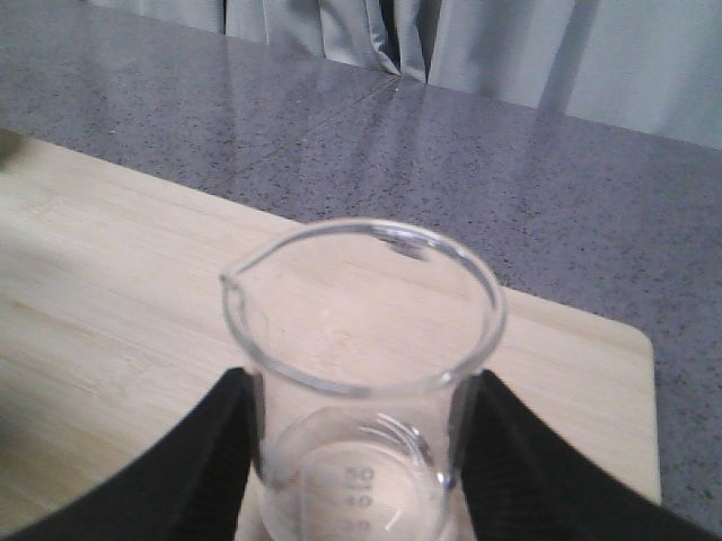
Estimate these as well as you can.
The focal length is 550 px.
The spot at 588,432 has a depth from the camera of 162 mm.
Along the camera's viewing axis, the spot at 5,472 is 132 mm out.
The spot at 309,24 sits 555 mm from the camera.
With the spot at 147,216 set to zero depth, the spot at 658,28 sits at 216 mm.
